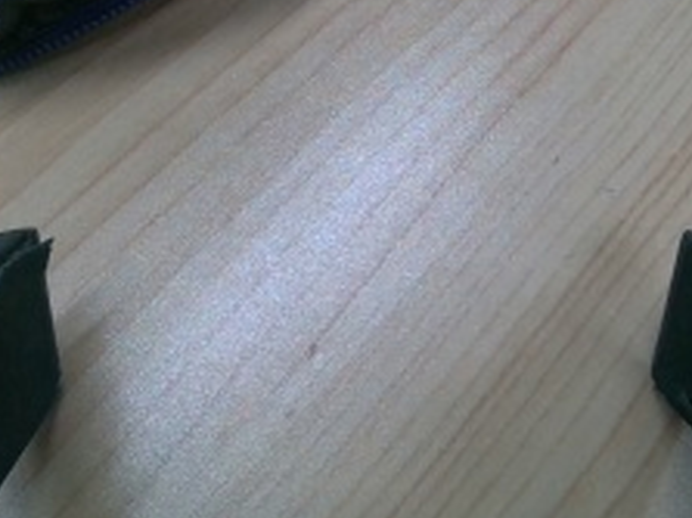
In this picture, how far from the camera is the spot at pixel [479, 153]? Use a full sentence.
The camera sees the spot at pixel [479, 153] at a depth of 117 mm.

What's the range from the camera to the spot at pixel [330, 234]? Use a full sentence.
The spot at pixel [330, 234] lies at roughly 109 mm from the camera.

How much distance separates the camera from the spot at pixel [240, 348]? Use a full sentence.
From where the picture was taken, the spot at pixel [240, 348] is about 100 mm away.

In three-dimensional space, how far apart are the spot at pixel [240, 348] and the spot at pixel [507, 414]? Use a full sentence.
The Euclidean distance from the spot at pixel [240, 348] to the spot at pixel [507, 414] measures 40 mm.

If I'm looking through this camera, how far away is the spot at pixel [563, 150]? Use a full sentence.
The spot at pixel [563, 150] lies at roughly 118 mm from the camera.

